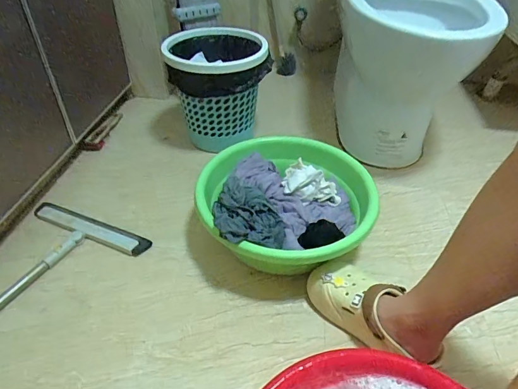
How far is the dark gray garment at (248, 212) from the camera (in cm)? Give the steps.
Edges: (213, 223), (284, 223)
Actual span: about 13.5 cm
Span in the image = 284 - 213 = 71 px
Focal length: about 360 px
Depth = focal length * actual span / span in the image = 360 * 13.5 / 71 = 68.5 cm
